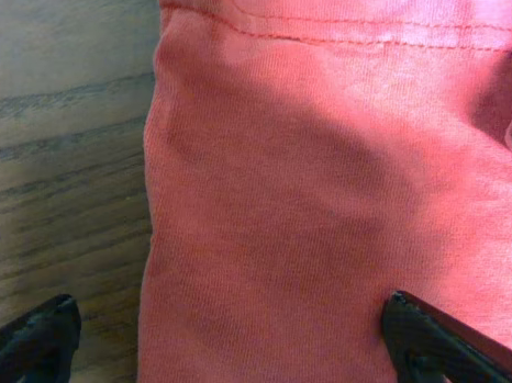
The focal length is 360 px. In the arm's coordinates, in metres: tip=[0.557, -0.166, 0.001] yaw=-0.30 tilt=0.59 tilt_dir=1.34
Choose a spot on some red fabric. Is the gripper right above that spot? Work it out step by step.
Red fabric: pixel (363, 143)
Spot straight below the gripper: (228, 311)
Gap right in the picture ≈ 0.037 m
Gap up in the picture ≈ 0.046 m
Picture right, in the arm's axes = (cos(yaw), sin(yaw)) = (cos(-0.30), sin(-0.30)) = (0.955, -0.296)
Picture up, in the arm's axes = (-sin(yaw), cos(yaw)) = (0.296, 0.955)
Move = gap right · picture right + gap up · picture up = 0.037 · (0.955, -0.296) + 0.046 · (0.296, 0.955) = (0.049, 0.033) m
Goal = tip + move = (0.557, -0.166) + (0.049, 0.033) = (0.606, -0.133) m
Distance to move = √(0.049² + 0.033²) = 0.059 m
Lined up (within 0.02 m)? 0.059 ≥ 0.02, so no
